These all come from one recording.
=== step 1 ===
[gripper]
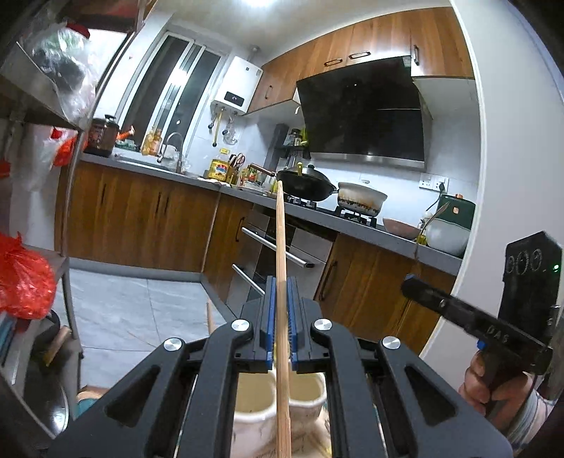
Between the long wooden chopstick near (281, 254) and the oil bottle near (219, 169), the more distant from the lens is the oil bottle.
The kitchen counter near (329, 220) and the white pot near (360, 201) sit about 28 cm from each other.
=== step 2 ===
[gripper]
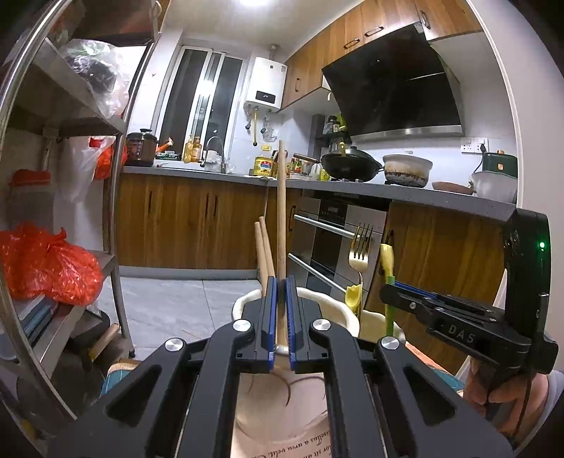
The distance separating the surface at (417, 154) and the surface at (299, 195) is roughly 77 cm.
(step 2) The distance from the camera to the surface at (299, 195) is 117 cm.
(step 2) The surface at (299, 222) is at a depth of 116 cm.
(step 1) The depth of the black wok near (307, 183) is 116 cm.
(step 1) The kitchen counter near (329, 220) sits 72 cm from the camera.
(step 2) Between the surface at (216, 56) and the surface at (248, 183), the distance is 164 cm.
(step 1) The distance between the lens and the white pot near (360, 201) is 90 cm.
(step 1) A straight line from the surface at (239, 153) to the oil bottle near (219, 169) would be 34 cm long.
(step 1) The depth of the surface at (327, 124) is 131 cm.
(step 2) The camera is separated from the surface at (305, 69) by 146 cm.
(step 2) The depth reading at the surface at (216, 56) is 171 cm.
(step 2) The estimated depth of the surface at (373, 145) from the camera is 137 cm.
